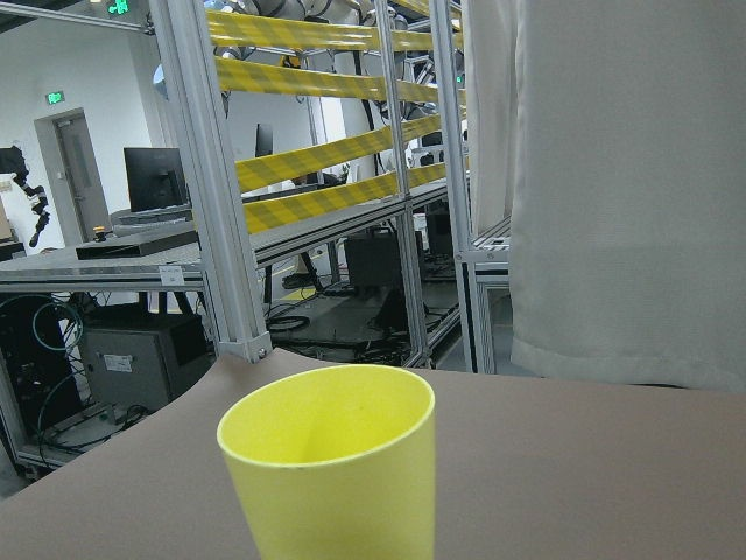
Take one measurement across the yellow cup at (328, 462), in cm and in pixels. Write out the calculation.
Physical span ≈ 6.9 cm
Edges: (226, 462), (434, 462)
Span in the image = 434 - 226 = 208 px
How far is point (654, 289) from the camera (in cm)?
86.1
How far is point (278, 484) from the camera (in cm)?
16.6
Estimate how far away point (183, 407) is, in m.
0.45
